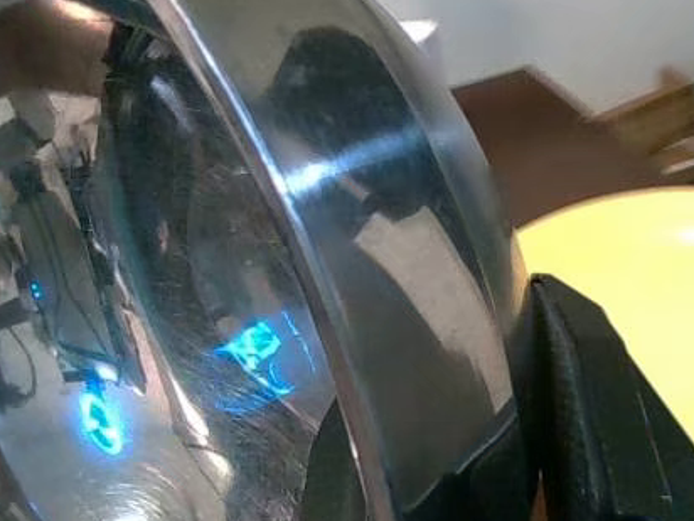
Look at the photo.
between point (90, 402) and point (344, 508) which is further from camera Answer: Comparing point (90, 402) with point (344, 508), the object at greater depth is point (90, 402).
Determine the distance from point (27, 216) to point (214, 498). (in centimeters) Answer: Taking depth into account, point (27, 216) and point (214, 498) are 8.3 cm apart.
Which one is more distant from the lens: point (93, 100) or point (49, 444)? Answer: Comparing point (49, 444) and point (93, 100), the more distant object is point (49, 444).
